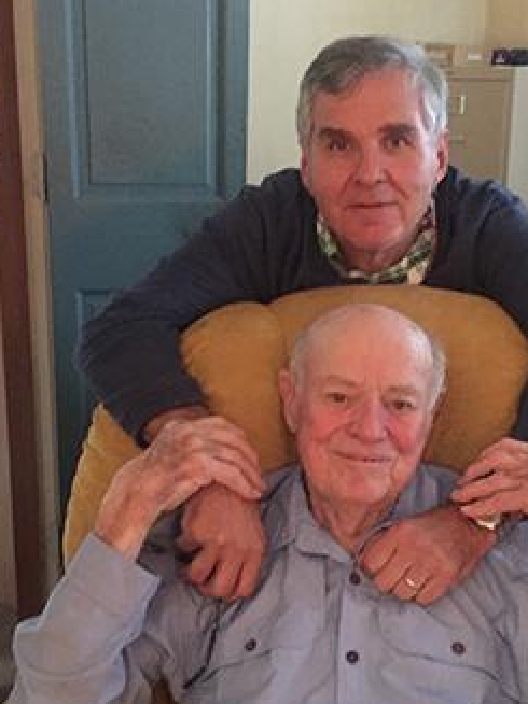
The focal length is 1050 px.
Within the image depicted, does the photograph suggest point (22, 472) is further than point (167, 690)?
Yes

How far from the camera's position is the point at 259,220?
166 centimetres

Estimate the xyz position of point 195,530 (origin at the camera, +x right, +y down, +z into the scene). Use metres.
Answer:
(-0.08, 0.21, 1.24)

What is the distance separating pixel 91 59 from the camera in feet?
7.79

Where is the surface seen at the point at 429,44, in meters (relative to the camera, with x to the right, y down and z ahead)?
(0.52, -0.97, 3.34)

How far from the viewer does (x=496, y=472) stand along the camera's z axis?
4.00ft

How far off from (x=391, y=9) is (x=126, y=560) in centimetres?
251

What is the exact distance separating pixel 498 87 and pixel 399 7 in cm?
42

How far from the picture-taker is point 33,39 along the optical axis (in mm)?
2348

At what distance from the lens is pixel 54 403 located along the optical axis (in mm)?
2495

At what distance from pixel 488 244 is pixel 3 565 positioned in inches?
68.0

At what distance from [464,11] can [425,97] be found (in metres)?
2.42

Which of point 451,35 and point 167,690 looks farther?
point 451,35

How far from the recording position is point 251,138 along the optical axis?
2.71 meters

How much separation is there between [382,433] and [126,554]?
324 mm

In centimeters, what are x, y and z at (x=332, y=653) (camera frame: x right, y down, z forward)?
(8, 35, 120)

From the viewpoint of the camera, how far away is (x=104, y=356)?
59.2 inches

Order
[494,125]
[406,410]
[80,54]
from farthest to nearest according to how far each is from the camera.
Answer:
[494,125] > [80,54] > [406,410]

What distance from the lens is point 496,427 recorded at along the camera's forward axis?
1435 millimetres

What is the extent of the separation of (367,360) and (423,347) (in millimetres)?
82

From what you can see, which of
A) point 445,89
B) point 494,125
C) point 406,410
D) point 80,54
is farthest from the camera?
point 494,125

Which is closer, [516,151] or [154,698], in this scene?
[154,698]

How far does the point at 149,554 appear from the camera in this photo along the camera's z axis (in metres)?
1.28
